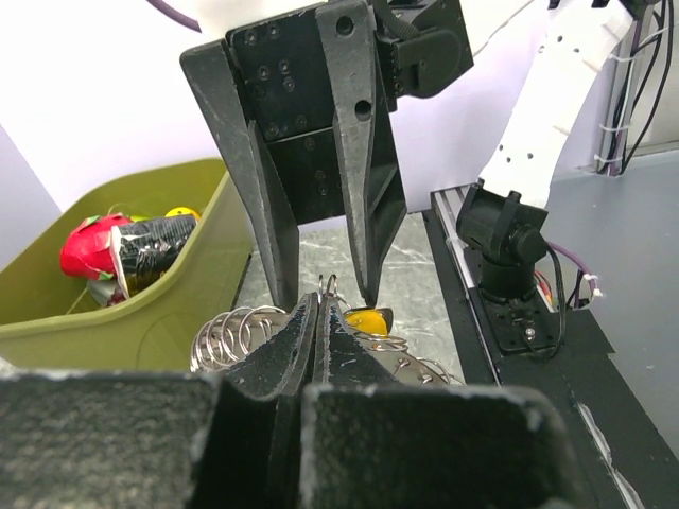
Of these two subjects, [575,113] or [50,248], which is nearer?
[575,113]

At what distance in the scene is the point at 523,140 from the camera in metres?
0.420

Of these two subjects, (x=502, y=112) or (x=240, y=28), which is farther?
(x=502, y=112)

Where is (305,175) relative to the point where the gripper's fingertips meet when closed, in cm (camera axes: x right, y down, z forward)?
(-1.1, -6.0, 6.5)

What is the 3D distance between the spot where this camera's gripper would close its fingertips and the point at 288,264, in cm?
3.9

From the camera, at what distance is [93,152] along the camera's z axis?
0.737 metres

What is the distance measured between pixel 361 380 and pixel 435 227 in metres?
0.645

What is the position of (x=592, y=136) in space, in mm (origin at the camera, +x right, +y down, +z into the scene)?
(427, -203, 691)

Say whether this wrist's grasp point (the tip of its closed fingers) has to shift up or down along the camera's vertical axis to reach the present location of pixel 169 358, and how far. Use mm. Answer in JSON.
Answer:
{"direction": "down", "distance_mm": 100}

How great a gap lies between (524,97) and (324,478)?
470mm

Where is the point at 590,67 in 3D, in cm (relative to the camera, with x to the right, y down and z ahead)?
(23.7, -17.8, 38.5)

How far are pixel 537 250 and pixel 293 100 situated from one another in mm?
357

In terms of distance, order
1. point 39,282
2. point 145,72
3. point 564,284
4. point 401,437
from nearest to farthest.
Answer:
point 401,437 → point 564,284 → point 39,282 → point 145,72

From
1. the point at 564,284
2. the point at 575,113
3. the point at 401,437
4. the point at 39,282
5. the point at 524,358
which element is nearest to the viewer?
the point at 401,437

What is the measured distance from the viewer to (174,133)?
71.5 centimetres

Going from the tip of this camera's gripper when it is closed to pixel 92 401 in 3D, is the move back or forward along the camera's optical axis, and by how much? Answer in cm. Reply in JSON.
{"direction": "back", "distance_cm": 11.7}

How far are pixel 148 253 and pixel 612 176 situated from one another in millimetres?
736

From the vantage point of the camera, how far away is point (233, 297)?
627mm

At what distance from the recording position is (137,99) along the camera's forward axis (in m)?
0.682

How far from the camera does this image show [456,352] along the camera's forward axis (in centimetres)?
48.4

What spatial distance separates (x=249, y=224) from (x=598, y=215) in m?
0.560

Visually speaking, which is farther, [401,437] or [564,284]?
[564,284]

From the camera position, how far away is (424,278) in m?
0.598

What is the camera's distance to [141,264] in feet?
1.648

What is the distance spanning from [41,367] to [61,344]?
0.067m

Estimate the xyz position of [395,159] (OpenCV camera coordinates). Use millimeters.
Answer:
(28, -48, 205)

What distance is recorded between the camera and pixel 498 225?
43.6 cm
